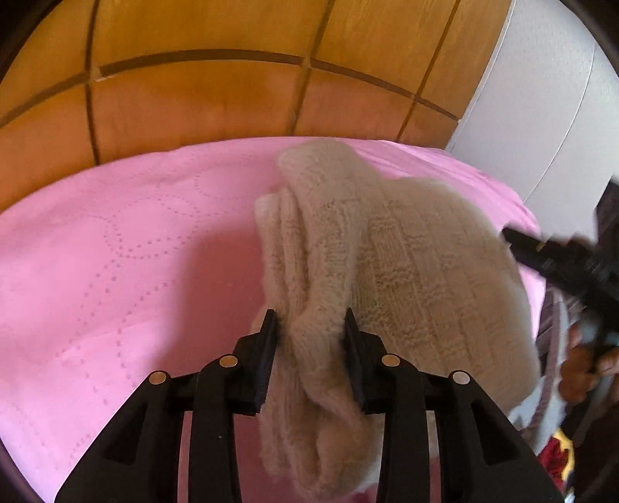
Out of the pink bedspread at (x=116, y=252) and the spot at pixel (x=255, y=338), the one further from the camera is the pink bedspread at (x=116, y=252).
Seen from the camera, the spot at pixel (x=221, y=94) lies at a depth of 12.7 in.
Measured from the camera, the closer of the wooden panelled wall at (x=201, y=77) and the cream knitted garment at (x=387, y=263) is the cream knitted garment.
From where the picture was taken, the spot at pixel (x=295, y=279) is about 5.0 in away.
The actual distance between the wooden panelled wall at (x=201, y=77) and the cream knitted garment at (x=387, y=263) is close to 15.7 in.
